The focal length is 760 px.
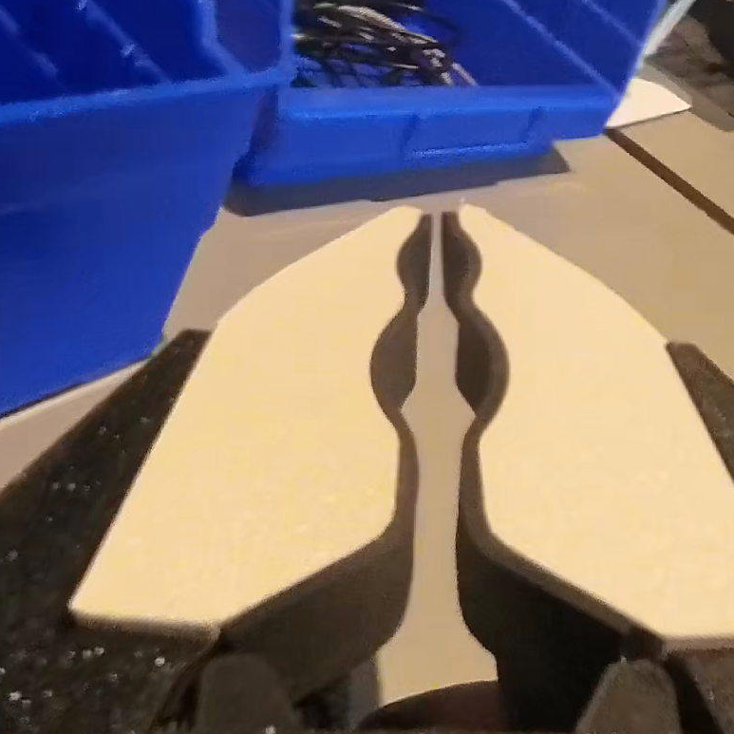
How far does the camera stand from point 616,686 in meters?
0.06

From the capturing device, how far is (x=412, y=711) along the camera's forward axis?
0.20 meters

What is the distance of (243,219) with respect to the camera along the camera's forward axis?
290 mm

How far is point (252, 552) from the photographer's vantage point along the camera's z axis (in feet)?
0.24

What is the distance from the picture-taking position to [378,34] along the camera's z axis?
14.74 inches

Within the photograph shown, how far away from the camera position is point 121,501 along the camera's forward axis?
77mm

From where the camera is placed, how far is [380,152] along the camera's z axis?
29.9 cm

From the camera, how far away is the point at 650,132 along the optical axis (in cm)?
47.5

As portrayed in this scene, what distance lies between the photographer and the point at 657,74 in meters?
0.55
